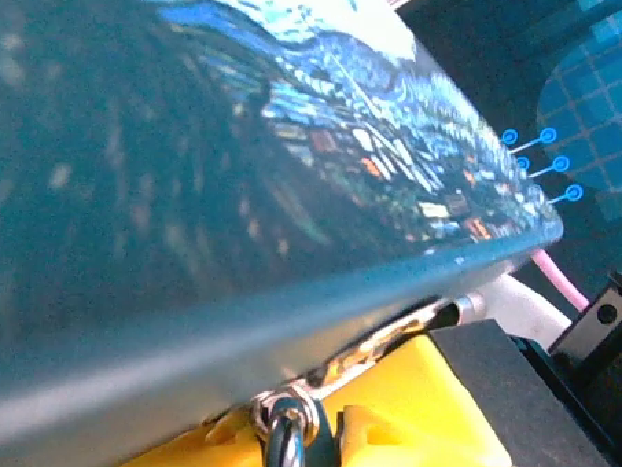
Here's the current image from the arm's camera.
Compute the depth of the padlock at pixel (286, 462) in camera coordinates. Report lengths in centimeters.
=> 6.5 cm
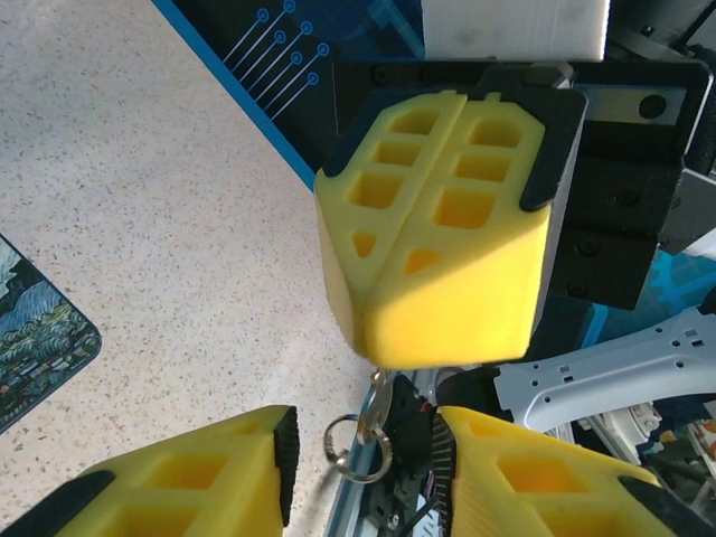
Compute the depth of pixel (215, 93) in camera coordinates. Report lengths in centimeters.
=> 59.3 cm
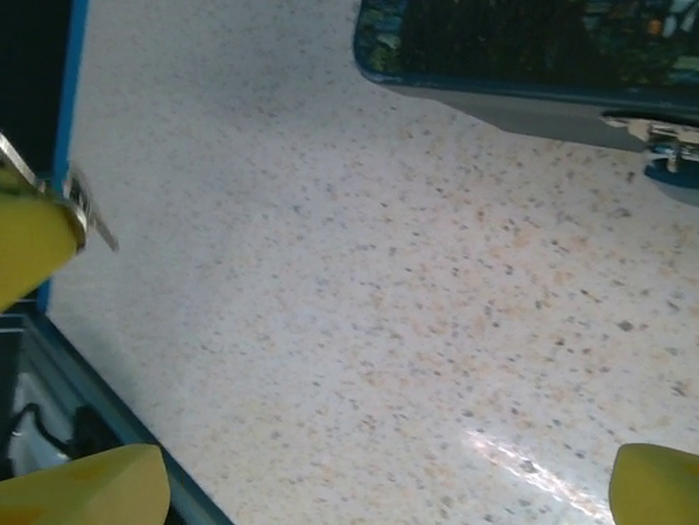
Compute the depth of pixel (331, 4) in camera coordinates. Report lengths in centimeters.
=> 27.8 cm
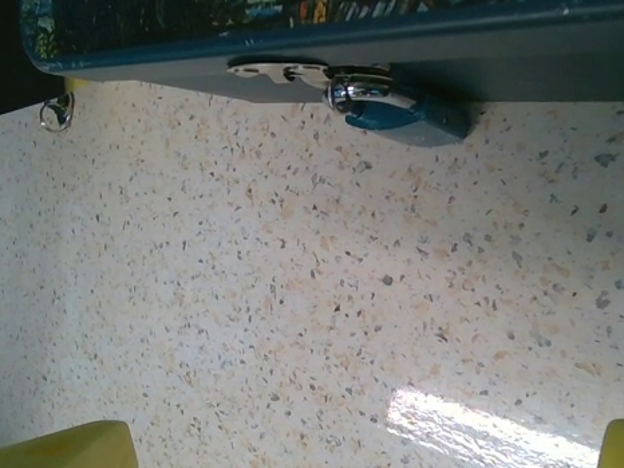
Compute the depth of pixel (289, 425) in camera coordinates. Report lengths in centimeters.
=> 19.5 cm
